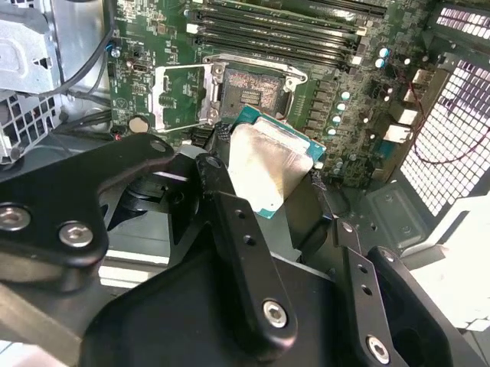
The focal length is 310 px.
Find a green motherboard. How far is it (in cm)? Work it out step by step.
Position in the image: (322, 65)
Edges: (111, 93), (406, 93)
Size in pixels = 406 − 111 = 295 px
Real size ≈ 29.4 cm
Distance from the camera = focal length × real size ÷ size in pixels = 310 × 29.4 ÷ 295 = 30.9 cm
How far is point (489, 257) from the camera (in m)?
0.243
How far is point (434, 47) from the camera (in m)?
0.270
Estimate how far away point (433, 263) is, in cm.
23.5
